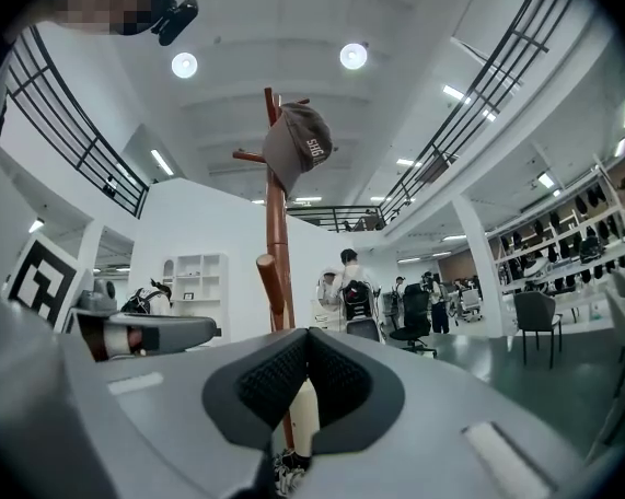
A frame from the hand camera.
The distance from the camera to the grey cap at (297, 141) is 11.0 in.
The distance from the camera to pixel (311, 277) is 94.4 in.
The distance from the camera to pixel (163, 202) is 92.1 in.
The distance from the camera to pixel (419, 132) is 144.6 in.
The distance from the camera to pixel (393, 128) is 149.1 in.
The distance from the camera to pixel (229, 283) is 82.7 in.
